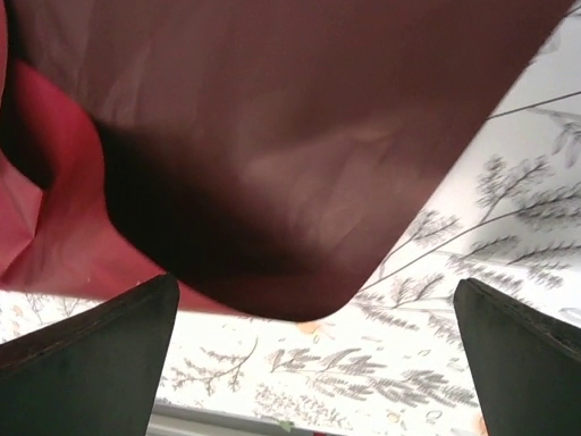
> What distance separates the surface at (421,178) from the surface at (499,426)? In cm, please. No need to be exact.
roughly 8 cm
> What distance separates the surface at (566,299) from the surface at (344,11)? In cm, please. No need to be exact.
roughly 12 cm
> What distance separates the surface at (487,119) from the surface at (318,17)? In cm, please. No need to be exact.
roughly 6 cm
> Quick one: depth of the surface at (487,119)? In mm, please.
roughly 129 mm
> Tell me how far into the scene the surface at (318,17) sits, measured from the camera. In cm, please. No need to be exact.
roughly 14 cm
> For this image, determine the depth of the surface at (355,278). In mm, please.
roughly 184 mm
